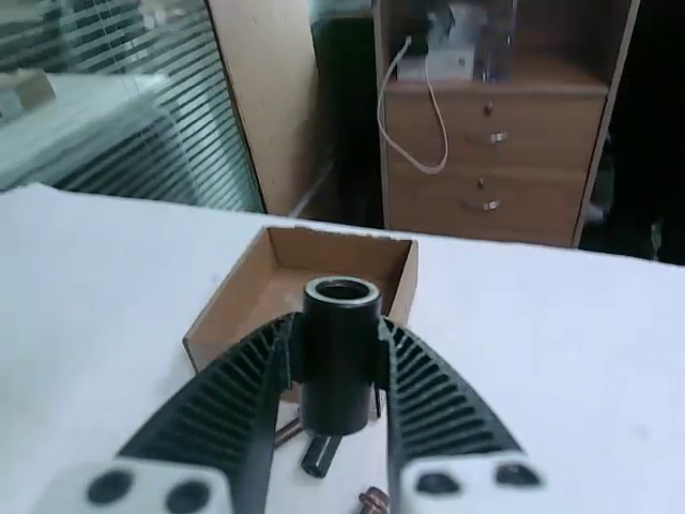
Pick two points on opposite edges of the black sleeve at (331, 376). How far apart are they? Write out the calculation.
Real span ≈ 2.1 cm
Opposite edges: (302, 375), (377, 379)
Span in pixels = √((377 - 302)² + (379 - 375)²) = 75 px
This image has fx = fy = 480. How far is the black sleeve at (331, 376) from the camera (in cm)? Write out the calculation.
Depth = focal length · real span / span in pixels = 480 · 2.1 / 75 = 13.4 cm
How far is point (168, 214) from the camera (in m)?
0.60
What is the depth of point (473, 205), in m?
1.30
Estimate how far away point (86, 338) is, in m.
0.44
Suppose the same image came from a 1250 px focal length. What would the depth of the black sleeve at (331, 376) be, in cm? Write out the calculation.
Depth = focal length · real span / span in pixels = 1250 · 2.1 / 75 = 35.0 cm
